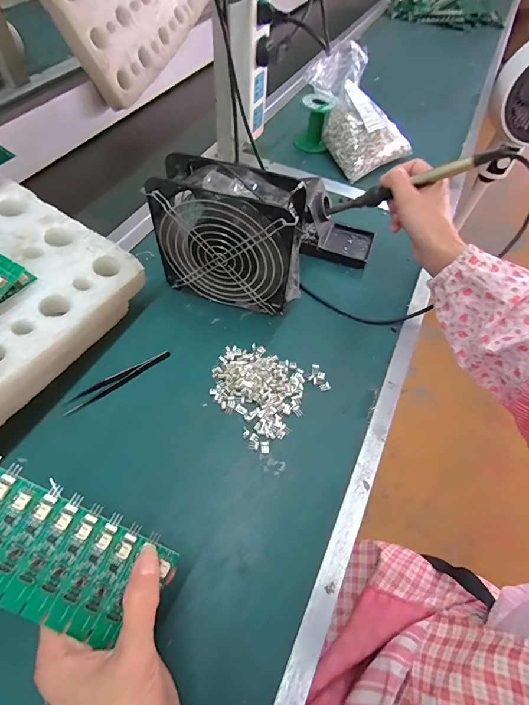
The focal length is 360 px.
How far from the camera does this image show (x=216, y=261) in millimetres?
389

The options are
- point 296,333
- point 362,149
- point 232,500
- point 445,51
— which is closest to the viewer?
point 232,500

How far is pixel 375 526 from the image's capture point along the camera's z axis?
3.479ft

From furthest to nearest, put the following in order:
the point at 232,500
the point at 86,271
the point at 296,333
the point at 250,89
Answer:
the point at 250,89 > the point at 296,333 > the point at 86,271 > the point at 232,500

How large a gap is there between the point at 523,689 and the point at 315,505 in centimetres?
16.8

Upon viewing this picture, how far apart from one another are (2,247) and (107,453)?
0.23 metres

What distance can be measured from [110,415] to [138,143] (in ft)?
1.84

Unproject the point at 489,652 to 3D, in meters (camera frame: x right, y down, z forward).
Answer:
(0.146, 0.194, 0.234)

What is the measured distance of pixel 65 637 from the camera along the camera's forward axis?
0.21 meters

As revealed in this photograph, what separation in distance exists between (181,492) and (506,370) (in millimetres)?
343

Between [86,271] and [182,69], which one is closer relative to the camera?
[86,271]

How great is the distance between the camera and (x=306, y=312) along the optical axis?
451mm

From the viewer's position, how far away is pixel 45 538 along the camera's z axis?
22.5cm

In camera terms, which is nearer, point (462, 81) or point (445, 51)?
point (462, 81)

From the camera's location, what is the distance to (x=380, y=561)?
0.43 m

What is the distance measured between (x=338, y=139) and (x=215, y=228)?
14.54 inches

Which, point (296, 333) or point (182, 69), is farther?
point (182, 69)

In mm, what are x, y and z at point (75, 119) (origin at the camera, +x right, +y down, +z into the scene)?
(-317, -390, 605)

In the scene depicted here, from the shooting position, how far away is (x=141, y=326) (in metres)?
0.42

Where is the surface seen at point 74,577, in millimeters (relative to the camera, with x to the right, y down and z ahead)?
(-117, 139, 223)

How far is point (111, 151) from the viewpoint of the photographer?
66.6 centimetres

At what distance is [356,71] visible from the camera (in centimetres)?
59.6

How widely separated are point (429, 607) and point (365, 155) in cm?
62.2
